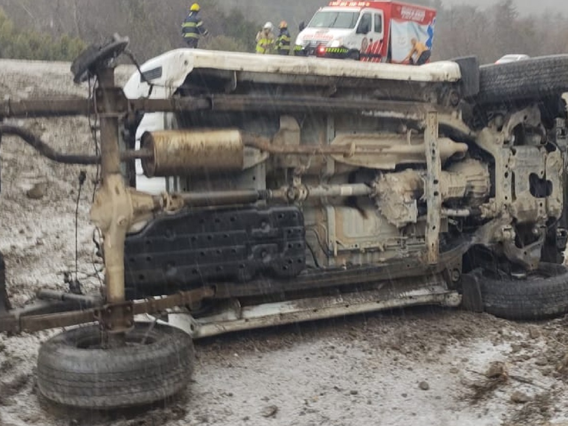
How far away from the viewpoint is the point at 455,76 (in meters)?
5.36

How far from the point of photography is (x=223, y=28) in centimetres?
2726

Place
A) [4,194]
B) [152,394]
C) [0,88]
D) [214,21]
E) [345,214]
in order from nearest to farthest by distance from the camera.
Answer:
[152,394], [345,214], [4,194], [0,88], [214,21]

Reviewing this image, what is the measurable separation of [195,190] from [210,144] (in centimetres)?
42

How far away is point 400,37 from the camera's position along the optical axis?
60.3 feet

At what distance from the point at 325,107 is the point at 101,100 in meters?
1.54

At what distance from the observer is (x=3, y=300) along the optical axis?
380cm

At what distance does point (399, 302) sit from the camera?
5.16 meters

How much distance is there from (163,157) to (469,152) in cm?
265

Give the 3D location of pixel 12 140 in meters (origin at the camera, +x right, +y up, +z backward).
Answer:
(-3.55, 0.95, -9.48)

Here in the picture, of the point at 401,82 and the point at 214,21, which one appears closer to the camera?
the point at 401,82

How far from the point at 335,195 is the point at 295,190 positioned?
0.35 m

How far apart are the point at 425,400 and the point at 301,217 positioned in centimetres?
132

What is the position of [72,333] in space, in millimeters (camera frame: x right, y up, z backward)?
(-1136, -648, -3912)

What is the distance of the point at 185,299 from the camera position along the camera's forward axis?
4.14 metres

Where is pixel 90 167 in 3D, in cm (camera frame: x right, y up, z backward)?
(-270, 64, -1019)

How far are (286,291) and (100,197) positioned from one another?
1518 mm

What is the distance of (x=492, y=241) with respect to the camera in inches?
219

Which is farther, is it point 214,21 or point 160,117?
point 214,21

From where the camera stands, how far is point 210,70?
169 inches

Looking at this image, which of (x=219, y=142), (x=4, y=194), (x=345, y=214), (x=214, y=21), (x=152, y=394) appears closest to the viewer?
(x=152, y=394)

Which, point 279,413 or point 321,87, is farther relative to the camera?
point 321,87

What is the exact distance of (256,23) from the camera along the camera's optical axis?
30.0 meters
